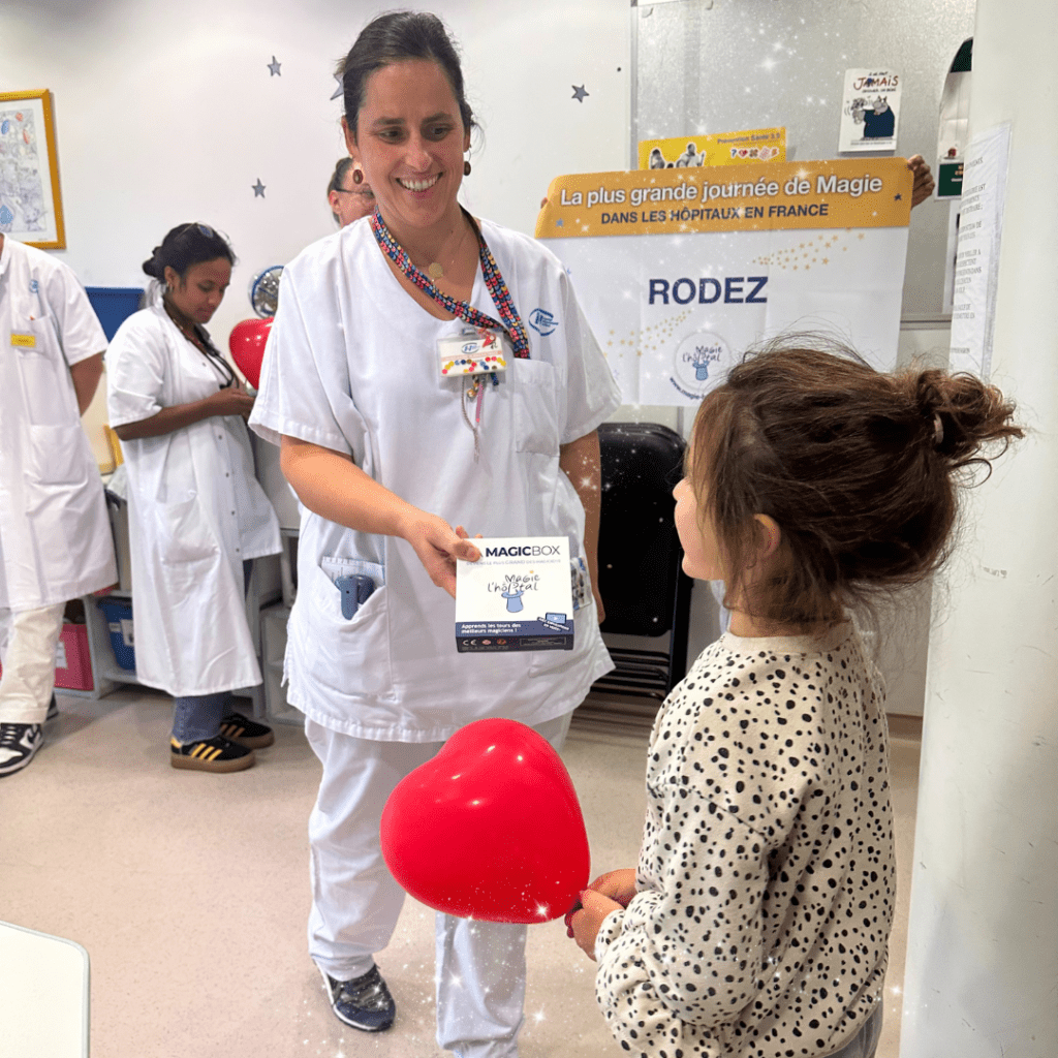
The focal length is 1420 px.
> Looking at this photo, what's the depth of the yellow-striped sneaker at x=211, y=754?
I'd estimate 357.2 cm.
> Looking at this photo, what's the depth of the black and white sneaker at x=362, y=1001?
I'd estimate 256.0 cm.
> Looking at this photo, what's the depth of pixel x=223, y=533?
I'd estimate 352.8 cm.
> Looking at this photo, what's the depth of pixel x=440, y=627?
I'd estimate 225.3 cm.
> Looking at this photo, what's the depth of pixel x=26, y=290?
I'd estimate 357.6 cm.
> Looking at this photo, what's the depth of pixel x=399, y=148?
I'd estimate 212.1 cm.
